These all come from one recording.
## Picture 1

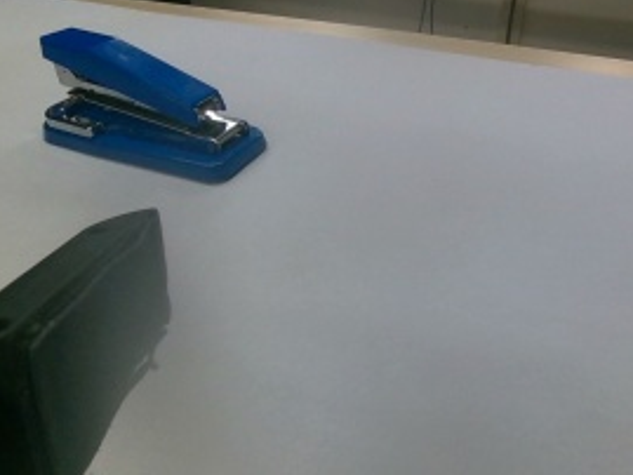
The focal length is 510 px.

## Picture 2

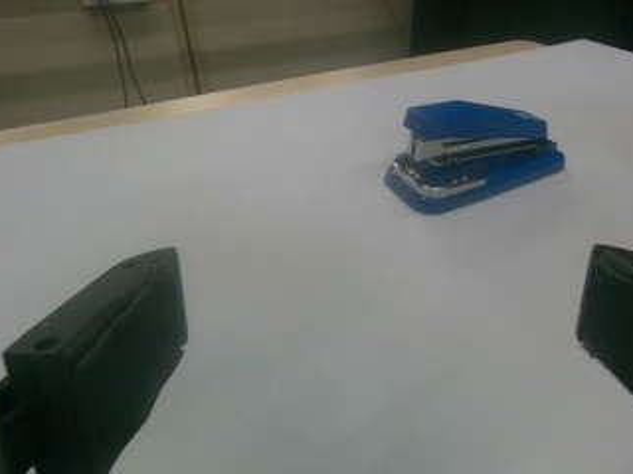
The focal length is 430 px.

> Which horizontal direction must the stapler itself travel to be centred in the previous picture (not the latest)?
right
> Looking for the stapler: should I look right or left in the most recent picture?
right
